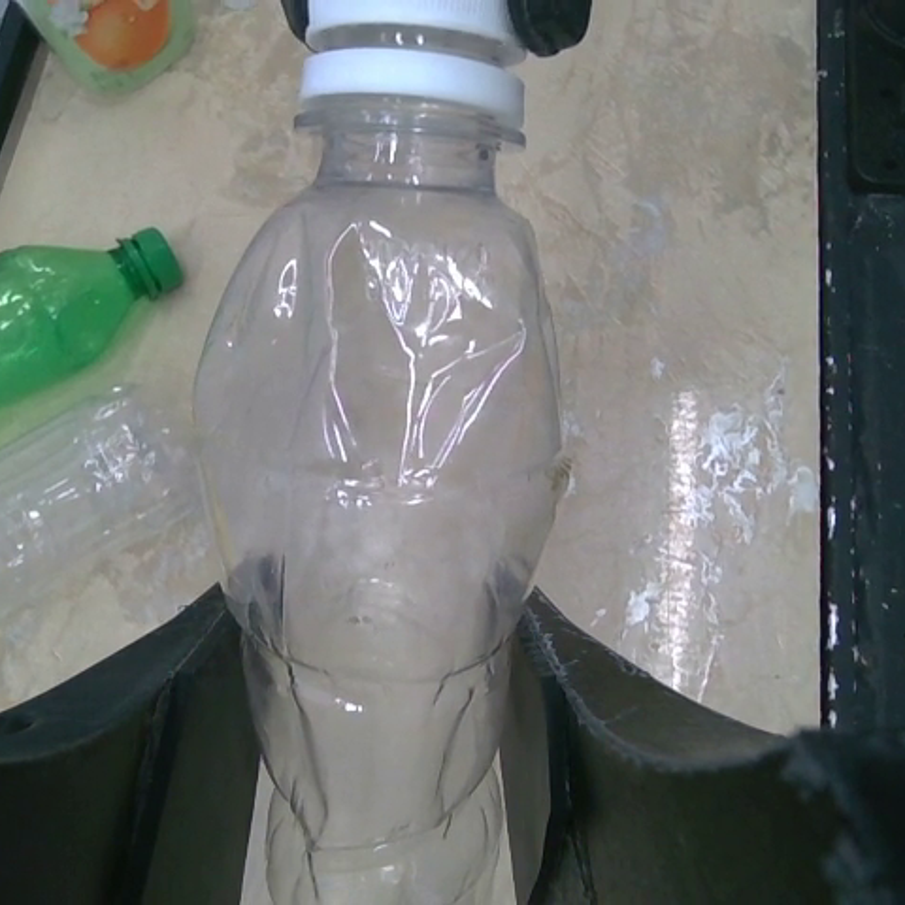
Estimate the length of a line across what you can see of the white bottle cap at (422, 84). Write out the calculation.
True size: about 2.8 cm
Endpoints: (305, 70), (524, 97)
Size in the image = sqrt((524 - 305)^2 + (97 - 70)^2) = 221 px
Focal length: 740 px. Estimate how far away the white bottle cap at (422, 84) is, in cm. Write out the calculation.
Distance from the camera = focal length * true size / size in the image = 740 * 2.8 / 221 = 9.4 cm
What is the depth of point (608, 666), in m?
0.093
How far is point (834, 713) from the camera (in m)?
0.283
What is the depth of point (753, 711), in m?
0.289
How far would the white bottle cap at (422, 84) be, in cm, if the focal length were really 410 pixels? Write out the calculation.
Distance from the camera = focal length * true size / size in the image = 410 * 2.8 / 221 = 5.2 cm
